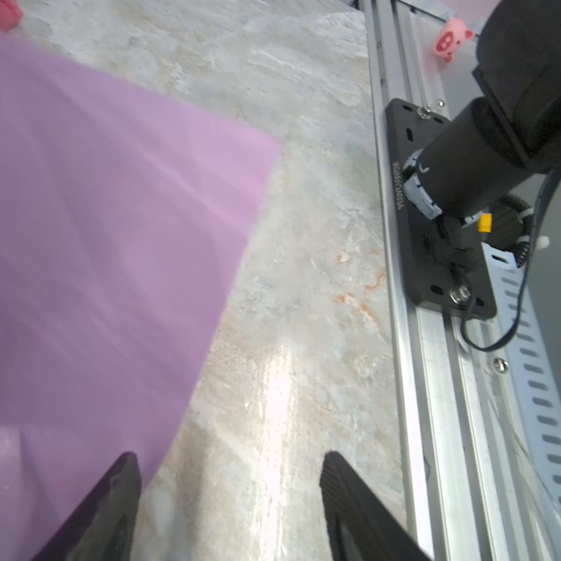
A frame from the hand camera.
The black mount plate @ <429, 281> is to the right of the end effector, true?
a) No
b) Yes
b) Yes
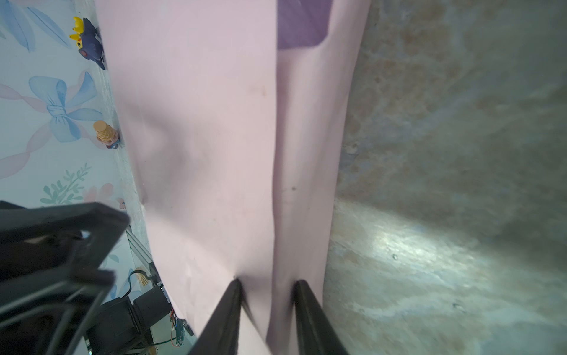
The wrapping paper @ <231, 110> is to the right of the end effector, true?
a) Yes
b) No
b) No
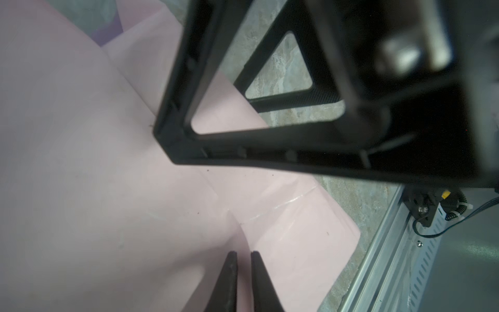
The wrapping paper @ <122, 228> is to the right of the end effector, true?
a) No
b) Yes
a) No
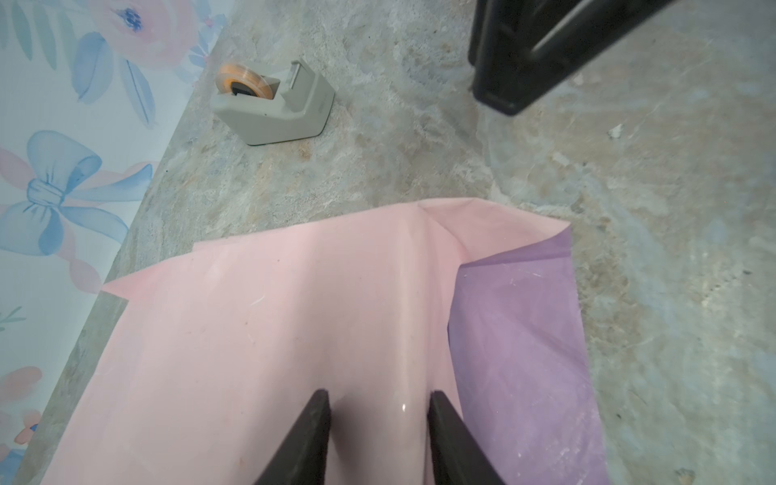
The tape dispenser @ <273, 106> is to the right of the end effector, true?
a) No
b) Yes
a) No
